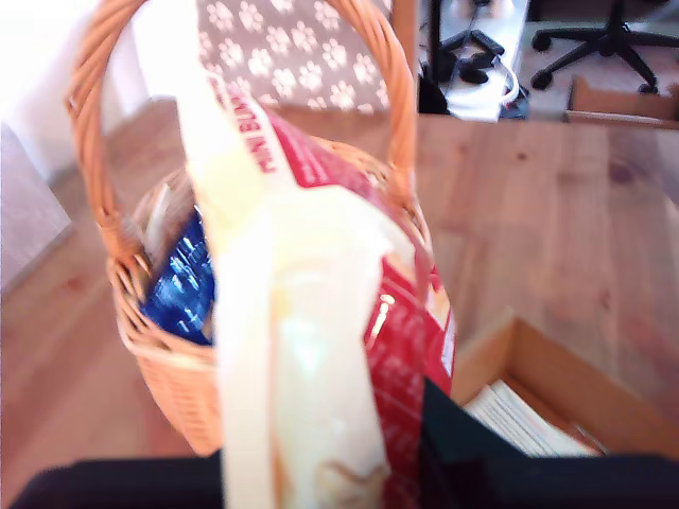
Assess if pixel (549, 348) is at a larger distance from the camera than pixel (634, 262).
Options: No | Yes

No

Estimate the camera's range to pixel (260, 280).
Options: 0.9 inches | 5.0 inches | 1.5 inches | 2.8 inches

2.8 inches

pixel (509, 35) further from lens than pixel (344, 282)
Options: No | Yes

Yes

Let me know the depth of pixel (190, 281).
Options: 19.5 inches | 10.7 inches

10.7 inches

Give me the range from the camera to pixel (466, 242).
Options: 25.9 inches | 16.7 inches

16.7 inches

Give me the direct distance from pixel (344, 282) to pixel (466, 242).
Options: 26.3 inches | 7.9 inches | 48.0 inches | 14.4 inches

14.4 inches

